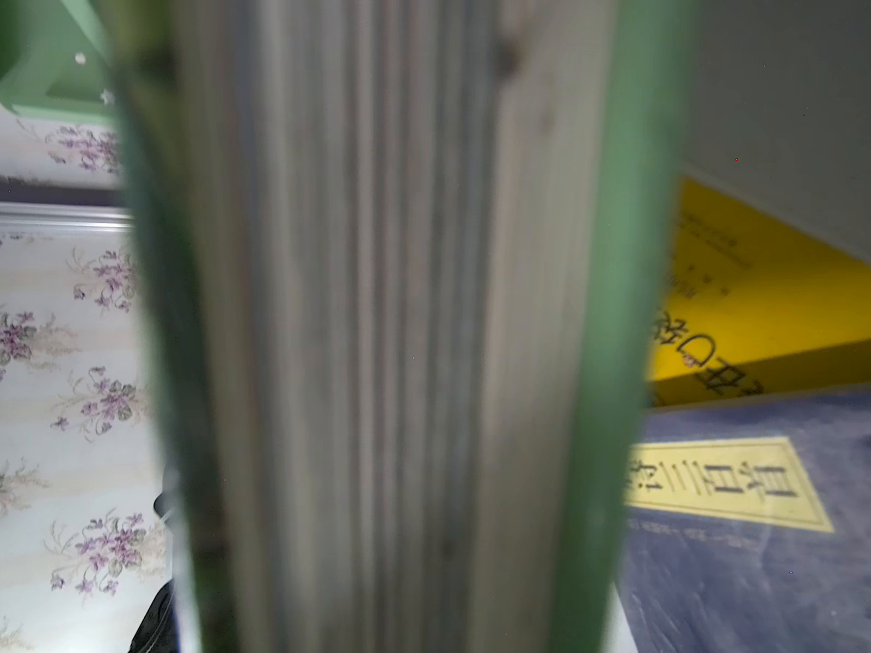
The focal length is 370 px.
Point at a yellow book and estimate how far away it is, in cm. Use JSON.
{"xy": [779, 316], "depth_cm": 13.9}
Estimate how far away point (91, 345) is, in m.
0.672
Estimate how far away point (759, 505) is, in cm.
13.7
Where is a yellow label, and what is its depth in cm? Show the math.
Pixel: (728, 479)
Opposite edges: (728, 518), (738, 439)
Size in pixels = sqrt((738 - 728)^2 + (518 - 439)^2) = 80 px
Real size ≈ 3.2 cm
Distance from the camera = focal length * real size / size in pixels = 370 * 3.2 / 80 = 14.8 cm
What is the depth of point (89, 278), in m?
0.690
